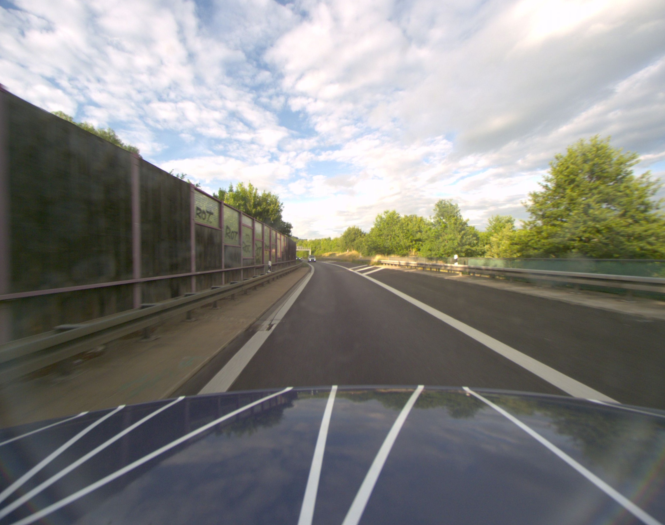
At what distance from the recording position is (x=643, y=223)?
32.8 feet

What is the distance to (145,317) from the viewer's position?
4.41m

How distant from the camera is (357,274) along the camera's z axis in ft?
59.4

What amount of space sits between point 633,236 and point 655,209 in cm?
166

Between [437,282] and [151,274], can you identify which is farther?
[437,282]

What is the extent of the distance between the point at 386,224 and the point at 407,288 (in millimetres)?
36248

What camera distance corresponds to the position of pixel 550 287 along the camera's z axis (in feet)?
28.7

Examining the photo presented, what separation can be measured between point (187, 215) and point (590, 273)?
1180 centimetres

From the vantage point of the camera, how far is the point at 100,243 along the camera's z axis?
412 cm

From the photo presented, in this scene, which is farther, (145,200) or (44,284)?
(145,200)

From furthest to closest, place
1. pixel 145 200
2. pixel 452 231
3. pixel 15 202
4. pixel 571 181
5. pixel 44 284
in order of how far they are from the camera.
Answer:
pixel 452 231 > pixel 571 181 > pixel 145 200 > pixel 44 284 > pixel 15 202

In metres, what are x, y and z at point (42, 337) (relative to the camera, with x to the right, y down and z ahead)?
(-3.73, 0.96, 3.34)

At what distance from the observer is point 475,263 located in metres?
13.9

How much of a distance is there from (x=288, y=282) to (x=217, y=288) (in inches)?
269

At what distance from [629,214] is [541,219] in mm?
2933

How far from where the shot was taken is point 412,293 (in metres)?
9.11

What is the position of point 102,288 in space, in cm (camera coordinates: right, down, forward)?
(-373, 42, 418)

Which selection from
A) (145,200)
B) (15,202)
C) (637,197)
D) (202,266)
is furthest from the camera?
(637,197)

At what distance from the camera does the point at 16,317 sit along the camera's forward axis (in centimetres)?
306

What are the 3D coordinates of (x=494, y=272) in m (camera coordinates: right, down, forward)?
(6.86, 0.42, 10.73)

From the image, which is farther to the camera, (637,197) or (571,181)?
(571,181)

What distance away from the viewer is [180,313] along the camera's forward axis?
5.01 meters

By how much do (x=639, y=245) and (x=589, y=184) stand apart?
10.0 feet
